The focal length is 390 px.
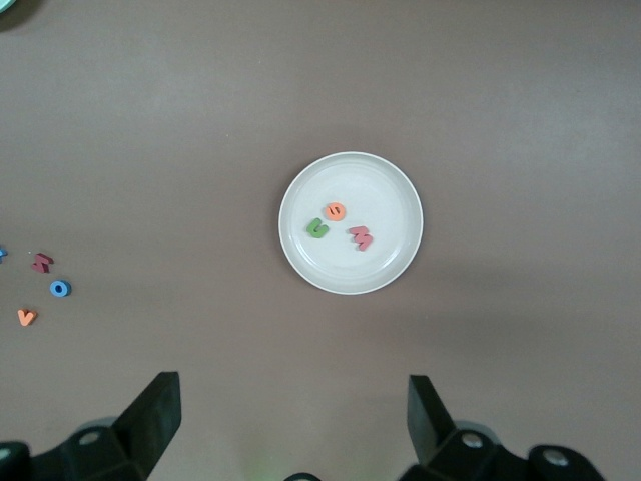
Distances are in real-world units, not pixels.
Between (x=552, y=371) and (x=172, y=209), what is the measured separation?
24.46 inches

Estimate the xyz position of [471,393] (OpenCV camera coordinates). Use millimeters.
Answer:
(232, 236, 603)

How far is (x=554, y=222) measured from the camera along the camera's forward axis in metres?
0.552

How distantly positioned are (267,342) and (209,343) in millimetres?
90

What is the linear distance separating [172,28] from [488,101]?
43.2 centimetres

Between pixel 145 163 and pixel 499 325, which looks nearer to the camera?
pixel 145 163

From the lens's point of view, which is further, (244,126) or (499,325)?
(499,325)

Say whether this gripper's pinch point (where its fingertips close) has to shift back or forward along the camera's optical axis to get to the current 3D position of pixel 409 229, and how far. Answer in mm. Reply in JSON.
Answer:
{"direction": "forward", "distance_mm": 375}

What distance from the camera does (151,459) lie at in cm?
12.5

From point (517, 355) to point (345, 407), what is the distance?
27.8 centimetres

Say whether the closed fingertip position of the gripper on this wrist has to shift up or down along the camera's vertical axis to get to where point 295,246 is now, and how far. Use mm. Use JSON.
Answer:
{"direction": "up", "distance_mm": 54}

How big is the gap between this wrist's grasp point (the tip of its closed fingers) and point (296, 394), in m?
0.481

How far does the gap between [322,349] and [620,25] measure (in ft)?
1.967

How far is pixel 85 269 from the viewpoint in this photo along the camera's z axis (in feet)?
1.875

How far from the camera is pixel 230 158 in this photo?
0.539 metres

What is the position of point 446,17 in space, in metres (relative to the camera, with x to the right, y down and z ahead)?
(0.161, -0.294, 0.502)

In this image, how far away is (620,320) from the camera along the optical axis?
0.577m

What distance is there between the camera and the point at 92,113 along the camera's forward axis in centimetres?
52.8

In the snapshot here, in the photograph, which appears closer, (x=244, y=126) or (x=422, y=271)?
(x=244, y=126)

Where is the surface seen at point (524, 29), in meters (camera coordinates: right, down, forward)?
(0.265, -0.280, 0.505)

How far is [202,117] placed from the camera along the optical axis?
1.733ft

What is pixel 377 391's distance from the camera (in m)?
0.606

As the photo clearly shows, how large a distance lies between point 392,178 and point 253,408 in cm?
41.5

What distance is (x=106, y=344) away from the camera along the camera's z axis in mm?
596

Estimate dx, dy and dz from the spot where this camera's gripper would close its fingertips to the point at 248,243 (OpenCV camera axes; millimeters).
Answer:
(-97, -59, 399)
